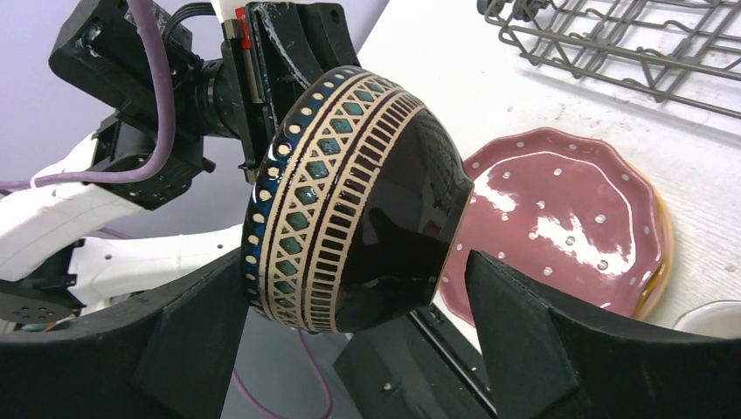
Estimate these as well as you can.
how wide would u say the bowl at (367, 201) is
(Unit: cm) Reply in plain English. Close to 6.9 cm.
What's the range from the camera to the bowl at (367, 201)? (Unit: cm) Reply in plain English. Looks like 11.3 cm.
